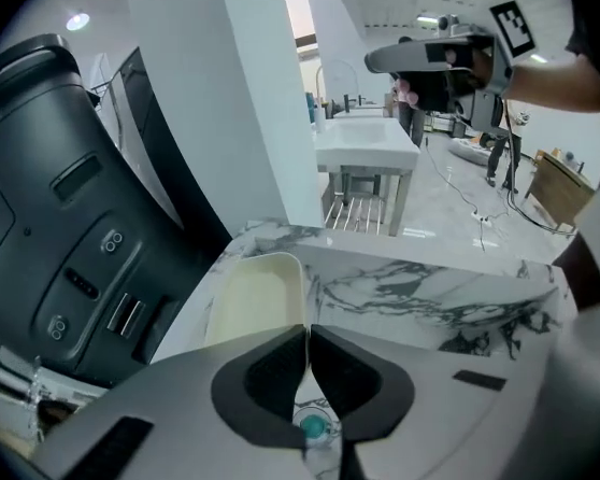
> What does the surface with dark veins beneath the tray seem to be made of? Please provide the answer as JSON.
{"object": "veined surface", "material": "marble or a marble-patterned material"}
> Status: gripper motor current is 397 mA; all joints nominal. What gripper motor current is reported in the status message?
397 mA
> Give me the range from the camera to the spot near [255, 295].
roughly 14.1 centimeters
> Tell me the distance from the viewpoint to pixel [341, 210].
roughly 110.6 centimeters
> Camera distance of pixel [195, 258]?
roughly 47.7 centimeters
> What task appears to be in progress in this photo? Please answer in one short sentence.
A gripper appears to be handling a small clear object with a teal part at a marble-patterned surface.
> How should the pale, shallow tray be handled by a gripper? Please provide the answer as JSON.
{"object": "pale shallow tray", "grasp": "pinch the rim gently", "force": "light", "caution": "keep it level if it holds anything"}
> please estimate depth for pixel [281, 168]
roughly 27.9 centimeters
